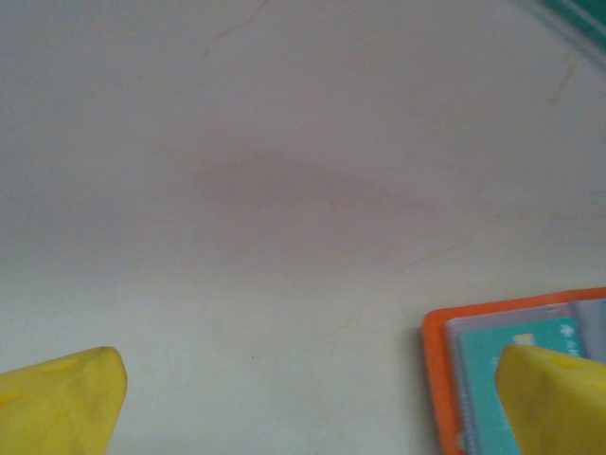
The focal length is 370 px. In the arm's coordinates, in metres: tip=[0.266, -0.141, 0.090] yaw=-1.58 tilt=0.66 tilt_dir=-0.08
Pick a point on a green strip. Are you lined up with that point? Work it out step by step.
Green strip: at (579, 21)
Spot straight below the gripper: (301, 340)
Error right in the picture ≈ 0.150 m
Error up in the picture ≈ 0.160 m
Picture right, in the arm's axes = (cos(yaw), sin(yaw)) = (cos(-1.58), sin(-1.58)) = (-0.009, -1.000)
Picture up, in the arm's axes = (-sin(yaw), cos(yaw)) = (1.000, -0.009)
Move = error right × picture right + error up × picture up = 0.150 × (-0.009, -1.000) + 0.160 × (1.000, -0.009) = (0.159, -0.151) m
Goal = tip + move = (0.266, -0.141) + (0.159, -0.151) = (0.425, -0.292) m
Distance to move = √(0.159² + (-0.151)²) = 0.219 m
Lined up (within 0.02 m)? 0.219 ≥ 0.02, so no
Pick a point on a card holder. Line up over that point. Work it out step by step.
Card holder: at (492, 320)
Spot straight below the gripper: (301, 340)
Error right in the picture ≈ 0.080 m
Error up in the picture ≈ 0.008 m
Picture right, in the arm's axes = (cos(yaw), sin(yaw)) = (cos(-1.58), sin(-1.58)) = (-0.009, -1.000)
Picture up, in the arm's axes = (-sin(yaw), cos(yaw)) = (1.000, -0.009)
Move = error right × picture right + error up × picture up = 0.080 × (-0.009, -1.000) + 0.008 × (1.000, -0.009) = (0.007, -0.080) m
Goal = tip + move = (0.266, -0.141) + (0.007, -0.080) = (0.273, -0.221) m
Distance to move = √(0.007² + (-0.080)²) = 0.080 m
Already lined up (within 0.02 m)? 0.080 ≥ 0.02, so no
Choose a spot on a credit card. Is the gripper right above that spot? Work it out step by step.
Credit card: at (483, 389)
Spot straight below the gripper: (301, 340)
Error right in the picture ≈ 0.071 m
Error up in the picture ≈ -0.017 m
Picture right, in the arm's axes = (cos(yaw), sin(yaw)) = (cos(-1.58), sin(-1.58)) = (-0.009, -1.000)
Picture up, in the arm's axes = (-sin(yaw), cos(yaw)) = (1.000, -0.009)
Move = error right × picture right + error up × picture up = 0.071 × (-0.009, -1.000) + (-0.017) × (1.000, -0.009) = (-0.018, -0.071) m
Goal = tip + move = (0.266, -0.141) + (-0.018, -0.071) = (0.248, -0.212) m
Distance to move = √((-0.018)² + (-0.071)²) = 0.073 m
Lined up (within 0.02 m)? 0.073 ≥ 0.02, so no
